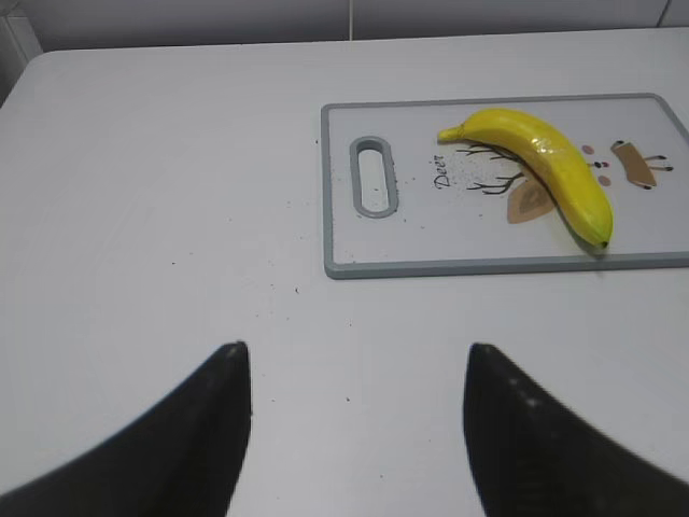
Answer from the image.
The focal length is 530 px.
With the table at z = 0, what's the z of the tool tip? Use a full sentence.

The tool tip's height over the table is 23.1 cm.

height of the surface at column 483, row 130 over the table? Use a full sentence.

Relative to the table, the height of the surface at column 483, row 130 is 2.4 cm.

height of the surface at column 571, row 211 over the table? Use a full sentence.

Relative to the table, the height of the surface at column 571, row 211 is 2.6 cm.

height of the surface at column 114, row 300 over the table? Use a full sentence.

Measured up from the table, the surface at column 114, row 300 is at 0.0 cm.

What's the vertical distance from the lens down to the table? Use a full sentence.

The lens's height over the table is 34.4 cm.

